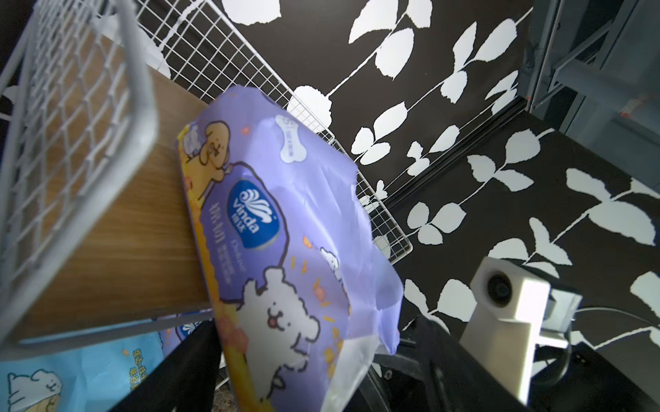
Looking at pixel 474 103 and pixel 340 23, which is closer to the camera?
pixel 340 23

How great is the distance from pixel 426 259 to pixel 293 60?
2.021 feet

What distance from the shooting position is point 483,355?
0.16m

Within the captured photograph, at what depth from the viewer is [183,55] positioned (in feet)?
0.96

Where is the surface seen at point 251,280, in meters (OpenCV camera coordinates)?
(-0.024, 0.025, 0.077)

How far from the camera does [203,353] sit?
0.08m

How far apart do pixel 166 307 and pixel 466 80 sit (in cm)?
67.3

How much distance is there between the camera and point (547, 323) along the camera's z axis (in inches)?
5.64

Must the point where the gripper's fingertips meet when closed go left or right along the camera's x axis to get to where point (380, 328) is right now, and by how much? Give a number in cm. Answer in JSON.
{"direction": "right", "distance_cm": 3.2}

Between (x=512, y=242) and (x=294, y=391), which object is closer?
(x=294, y=391)

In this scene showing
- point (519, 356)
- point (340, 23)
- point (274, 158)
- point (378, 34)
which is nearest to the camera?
point (274, 158)

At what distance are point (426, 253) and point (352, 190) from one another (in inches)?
26.64

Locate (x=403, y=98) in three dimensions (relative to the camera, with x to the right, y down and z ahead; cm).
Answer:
(17.0, -20.5, 49.6)

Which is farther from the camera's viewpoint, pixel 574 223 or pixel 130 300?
pixel 574 223

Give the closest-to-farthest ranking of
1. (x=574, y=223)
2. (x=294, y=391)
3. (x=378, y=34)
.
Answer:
(x=294, y=391) → (x=378, y=34) → (x=574, y=223)

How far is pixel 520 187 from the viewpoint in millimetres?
624

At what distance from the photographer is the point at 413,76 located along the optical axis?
0.47 metres

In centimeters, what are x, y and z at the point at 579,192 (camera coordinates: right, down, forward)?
(62.0, -1.8, 55.9)

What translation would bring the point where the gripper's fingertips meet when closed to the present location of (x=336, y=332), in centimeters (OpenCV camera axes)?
(0.4, -0.8, -1.6)

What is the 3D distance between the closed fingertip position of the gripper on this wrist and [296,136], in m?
0.08

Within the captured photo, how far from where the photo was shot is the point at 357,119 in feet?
1.60

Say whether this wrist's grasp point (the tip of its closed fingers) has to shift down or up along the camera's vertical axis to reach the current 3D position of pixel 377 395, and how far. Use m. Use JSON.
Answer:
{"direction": "down", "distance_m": 0.061}

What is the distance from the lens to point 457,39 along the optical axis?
45.0cm

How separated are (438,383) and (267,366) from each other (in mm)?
60

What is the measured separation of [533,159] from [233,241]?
82.1 cm

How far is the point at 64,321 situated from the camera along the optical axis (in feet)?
0.22
